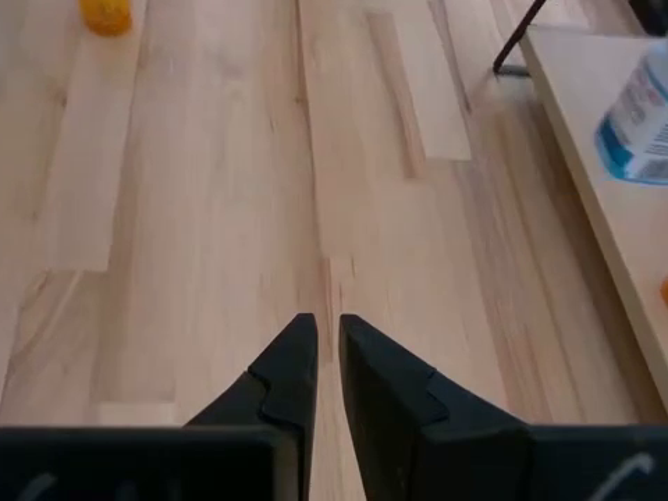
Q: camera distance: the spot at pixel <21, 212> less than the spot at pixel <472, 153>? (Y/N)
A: Y
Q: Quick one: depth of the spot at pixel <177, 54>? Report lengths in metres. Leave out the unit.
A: 0.363
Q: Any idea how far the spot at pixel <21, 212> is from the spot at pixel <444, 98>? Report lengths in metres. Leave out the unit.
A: 0.348
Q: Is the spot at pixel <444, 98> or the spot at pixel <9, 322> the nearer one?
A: spot at pixel <9, 322>
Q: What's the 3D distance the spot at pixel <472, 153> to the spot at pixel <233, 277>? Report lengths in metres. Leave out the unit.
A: 0.228
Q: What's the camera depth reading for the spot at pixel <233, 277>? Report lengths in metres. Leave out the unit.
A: 0.287
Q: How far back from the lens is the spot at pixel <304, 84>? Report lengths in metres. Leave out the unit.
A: 0.380
